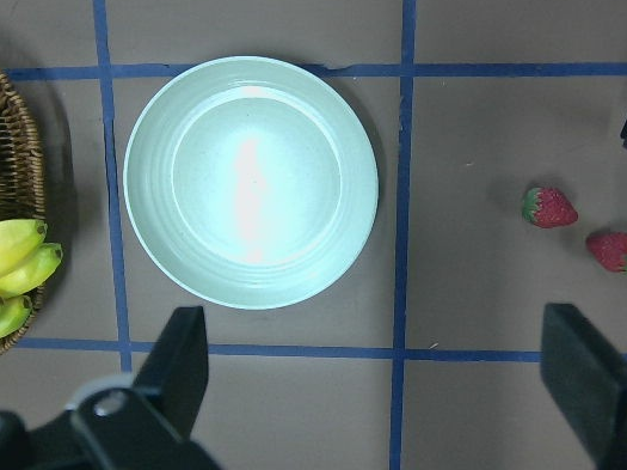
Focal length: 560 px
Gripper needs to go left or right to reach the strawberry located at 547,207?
Right
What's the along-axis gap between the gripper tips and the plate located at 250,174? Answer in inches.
11.2 inches
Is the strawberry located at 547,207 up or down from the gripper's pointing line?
Down
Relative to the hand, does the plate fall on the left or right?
Left
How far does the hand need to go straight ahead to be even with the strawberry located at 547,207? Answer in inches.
10.1 inches
